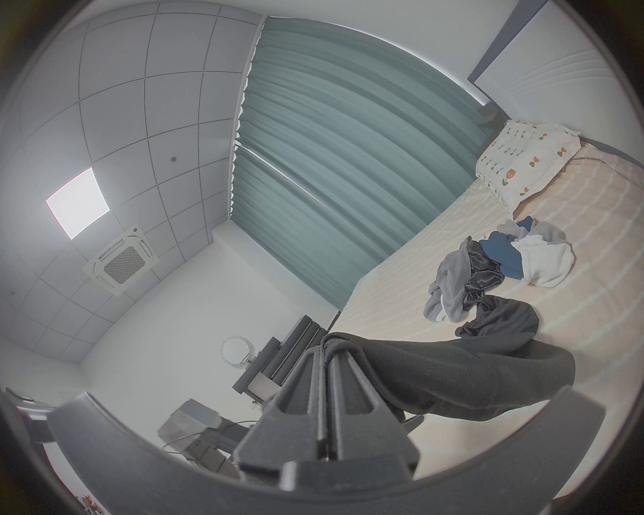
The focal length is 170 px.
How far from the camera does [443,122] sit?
94.7 centimetres

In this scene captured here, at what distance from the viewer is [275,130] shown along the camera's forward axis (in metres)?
1.671

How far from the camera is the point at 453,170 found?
1119mm

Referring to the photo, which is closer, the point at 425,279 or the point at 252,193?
the point at 425,279

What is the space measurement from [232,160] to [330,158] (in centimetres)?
164.5

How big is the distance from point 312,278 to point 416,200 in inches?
81.96

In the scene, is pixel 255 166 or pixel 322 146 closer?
pixel 322 146

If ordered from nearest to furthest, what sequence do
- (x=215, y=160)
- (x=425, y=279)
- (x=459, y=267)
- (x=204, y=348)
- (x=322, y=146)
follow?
(x=459, y=267) → (x=425, y=279) → (x=322, y=146) → (x=215, y=160) → (x=204, y=348)

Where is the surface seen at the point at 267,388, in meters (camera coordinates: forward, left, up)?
(2.277, 0.852, -2.058)

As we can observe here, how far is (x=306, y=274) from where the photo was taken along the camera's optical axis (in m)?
3.038

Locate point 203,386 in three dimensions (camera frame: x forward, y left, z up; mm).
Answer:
(2017, 1878, -2041)

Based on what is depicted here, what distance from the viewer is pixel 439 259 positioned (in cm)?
77.0

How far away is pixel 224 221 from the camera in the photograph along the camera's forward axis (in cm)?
317.8

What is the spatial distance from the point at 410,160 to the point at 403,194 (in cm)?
31.5

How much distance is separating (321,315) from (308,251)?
4.010 ft

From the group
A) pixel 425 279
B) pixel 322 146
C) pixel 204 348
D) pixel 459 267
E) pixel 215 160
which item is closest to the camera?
pixel 459 267

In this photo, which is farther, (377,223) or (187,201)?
(187,201)

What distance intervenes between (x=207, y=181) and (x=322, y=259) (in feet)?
6.850

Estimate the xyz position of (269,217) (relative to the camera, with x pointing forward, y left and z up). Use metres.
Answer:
(2.616, 0.823, 0.629)

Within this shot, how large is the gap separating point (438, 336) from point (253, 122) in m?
2.599

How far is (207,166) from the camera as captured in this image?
195.3 cm

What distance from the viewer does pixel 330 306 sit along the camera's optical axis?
125.64 inches

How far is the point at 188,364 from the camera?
208.8 cm
